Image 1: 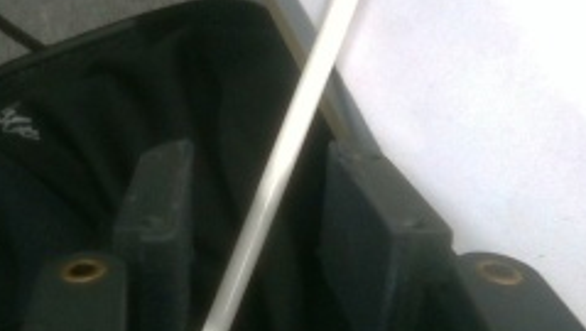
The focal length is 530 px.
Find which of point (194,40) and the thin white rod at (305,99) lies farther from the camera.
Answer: Point (194,40) lies farther out.
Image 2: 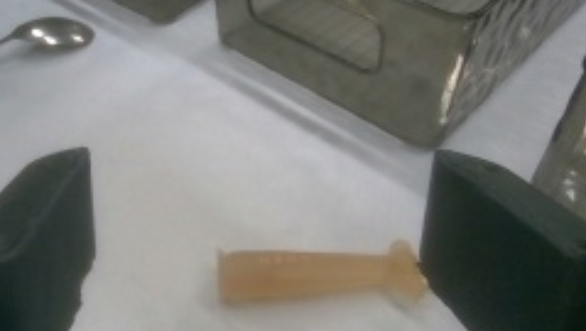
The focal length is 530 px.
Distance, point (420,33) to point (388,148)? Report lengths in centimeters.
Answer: roughly 6.5 cm
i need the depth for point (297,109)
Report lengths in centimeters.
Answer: Roughly 29.2 cm.
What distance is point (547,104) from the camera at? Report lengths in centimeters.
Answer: Depth: 29.7 cm.
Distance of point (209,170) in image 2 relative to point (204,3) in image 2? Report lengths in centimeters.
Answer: Looks like 15.5 cm.
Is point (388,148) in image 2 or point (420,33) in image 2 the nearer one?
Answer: point (420,33) in image 2
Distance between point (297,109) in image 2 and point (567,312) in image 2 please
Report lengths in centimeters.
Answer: That's roughly 22.4 cm.
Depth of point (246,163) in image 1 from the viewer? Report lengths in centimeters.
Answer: Roughly 17.6 cm.
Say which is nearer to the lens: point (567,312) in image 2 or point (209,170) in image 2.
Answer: The closer one is point (567,312) in image 2.
